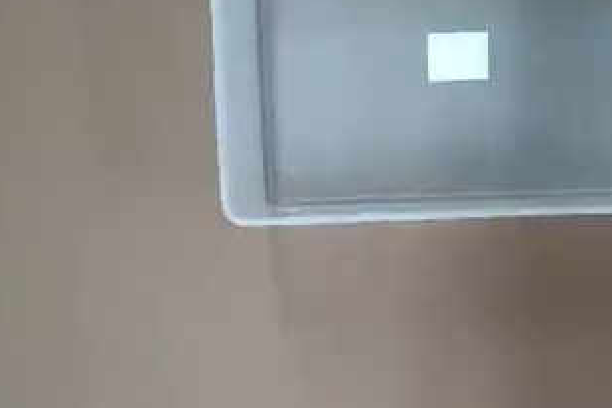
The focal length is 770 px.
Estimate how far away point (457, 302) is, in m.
0.608
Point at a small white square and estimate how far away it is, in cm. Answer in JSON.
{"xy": [457, 54], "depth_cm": 58.7}
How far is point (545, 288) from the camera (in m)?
0.607
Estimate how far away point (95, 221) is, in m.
0.600
